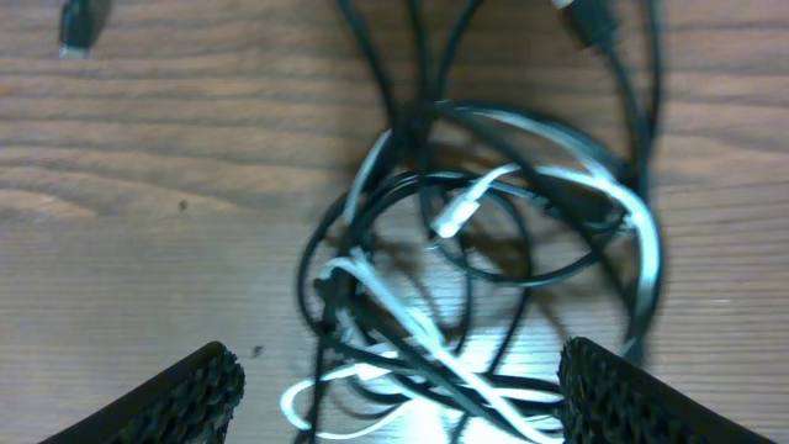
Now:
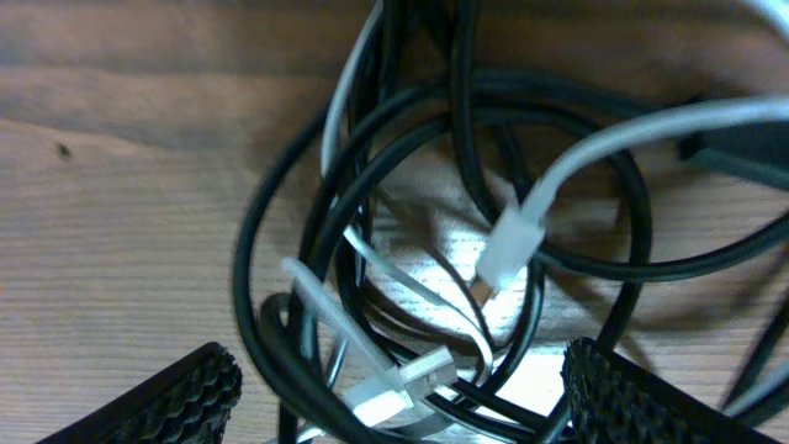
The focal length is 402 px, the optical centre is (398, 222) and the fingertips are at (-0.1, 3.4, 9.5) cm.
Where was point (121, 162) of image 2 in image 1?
[219, 213]
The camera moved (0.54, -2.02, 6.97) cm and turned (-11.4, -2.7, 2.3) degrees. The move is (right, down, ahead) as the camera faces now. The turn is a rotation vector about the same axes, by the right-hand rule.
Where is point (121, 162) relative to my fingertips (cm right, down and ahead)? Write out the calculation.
Same point in image 1: (219, 213)
Lens distortion: small
Without the rotation = (219, 213) rotated by (11.4, 2.7, -2.3) degrees = (236, 139)
Shift in x = 236 − 121 = 115 px
Pixels from centre = 236 − 398 = -162 px
Depth = (focal length × move right − pixels from centre × move ahead) / shift = (402 × 0.54 − (-162) × 6.97) / 115 = (217.08 − (-1129.14)) / 115 = 1346.22 / 115 = 11.7 cm
Right of the camera = (x − centre x) × depth / focal length = (121 − 398) × 11.7 / 402 = -8.1 cm
Down from the camera = (y − centre y) × depth / focal length = (162 − 222) × 11.7 / 402 = -1.7 cm
Offset = (right, down, depth) − fingertips = (-8.1, -1.7, 11.7) − (-0.1, 3.4, 9.5) = (-8.0, -5.1, 2.2) cm
Between the fingers? no
